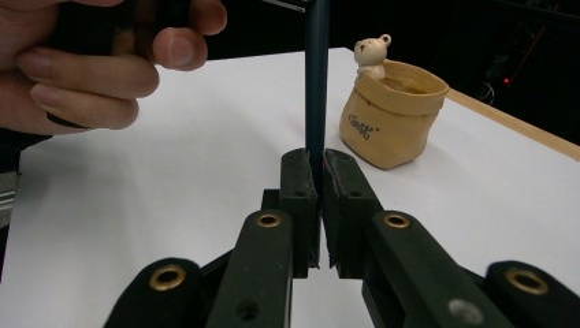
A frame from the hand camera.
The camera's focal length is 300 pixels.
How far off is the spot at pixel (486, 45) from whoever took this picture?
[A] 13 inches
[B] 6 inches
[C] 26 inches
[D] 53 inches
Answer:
[D]
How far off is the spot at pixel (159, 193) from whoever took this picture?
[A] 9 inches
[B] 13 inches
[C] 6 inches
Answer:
[A]
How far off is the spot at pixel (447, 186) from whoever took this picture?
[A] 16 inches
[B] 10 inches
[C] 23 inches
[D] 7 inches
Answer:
[B]
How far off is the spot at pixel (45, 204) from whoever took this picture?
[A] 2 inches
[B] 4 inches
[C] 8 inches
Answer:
[C]
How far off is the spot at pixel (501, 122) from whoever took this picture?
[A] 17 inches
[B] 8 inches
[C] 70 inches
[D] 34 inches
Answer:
[A]
